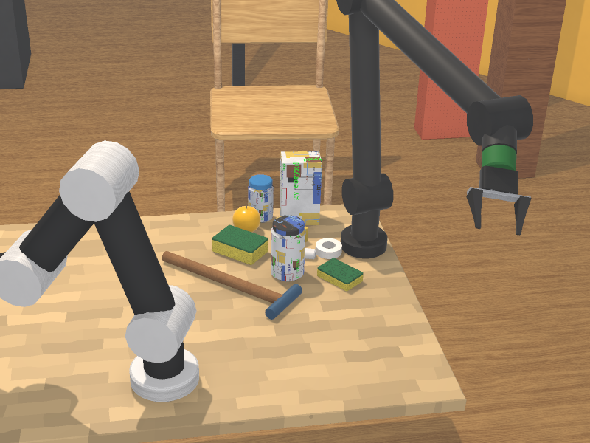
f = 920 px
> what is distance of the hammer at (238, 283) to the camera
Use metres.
2.02
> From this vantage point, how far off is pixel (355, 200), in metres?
2.08
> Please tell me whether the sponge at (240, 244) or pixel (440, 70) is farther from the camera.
sponge at (240, 244)
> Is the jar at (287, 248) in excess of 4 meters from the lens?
No
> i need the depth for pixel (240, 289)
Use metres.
2.02
